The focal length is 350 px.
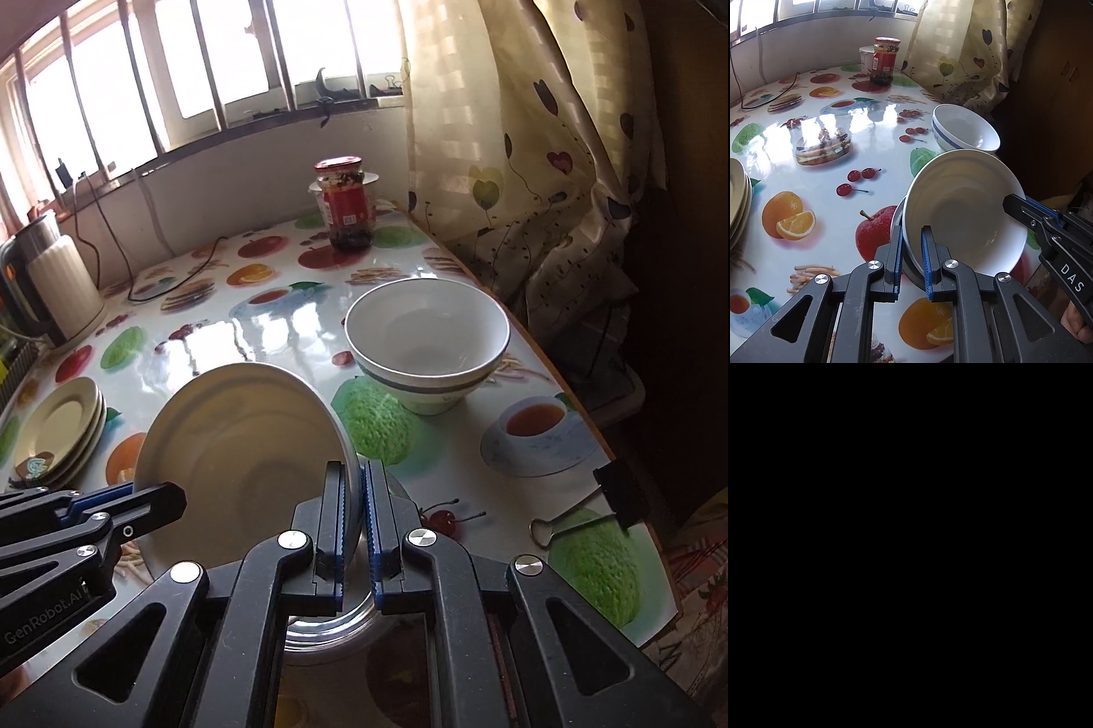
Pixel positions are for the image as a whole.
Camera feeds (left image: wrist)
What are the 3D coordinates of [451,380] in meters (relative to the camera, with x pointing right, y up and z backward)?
(0.049, -0.009, -0.189)

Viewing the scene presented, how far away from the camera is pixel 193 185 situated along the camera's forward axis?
0.567 meters

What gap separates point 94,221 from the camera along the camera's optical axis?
1.752ft

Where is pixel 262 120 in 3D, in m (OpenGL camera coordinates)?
(-0.186, 0.473, -0.520)

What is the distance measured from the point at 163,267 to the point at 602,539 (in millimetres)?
787

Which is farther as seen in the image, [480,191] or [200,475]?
[480,191]

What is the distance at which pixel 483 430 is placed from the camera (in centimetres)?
24.0

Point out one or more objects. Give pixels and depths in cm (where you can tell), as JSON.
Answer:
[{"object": "stacked bowls", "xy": [428, 341], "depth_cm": 26.1}, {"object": "steel dish", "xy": [332, 628]}]

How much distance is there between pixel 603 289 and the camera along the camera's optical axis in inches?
23.53

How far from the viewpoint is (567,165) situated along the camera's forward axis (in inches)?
18.28

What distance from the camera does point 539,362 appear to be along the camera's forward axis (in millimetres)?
278

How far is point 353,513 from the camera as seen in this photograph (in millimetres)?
99

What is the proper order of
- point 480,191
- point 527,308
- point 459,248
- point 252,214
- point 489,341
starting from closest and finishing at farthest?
point 489,341
point 480,191
point 527,308
point 459,248
point 252,214

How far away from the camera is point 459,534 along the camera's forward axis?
0.187 meters

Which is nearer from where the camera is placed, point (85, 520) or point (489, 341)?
point (85, 520)

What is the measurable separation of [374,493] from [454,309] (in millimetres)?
192

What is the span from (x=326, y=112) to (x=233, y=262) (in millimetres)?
346

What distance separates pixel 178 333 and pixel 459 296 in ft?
1.128
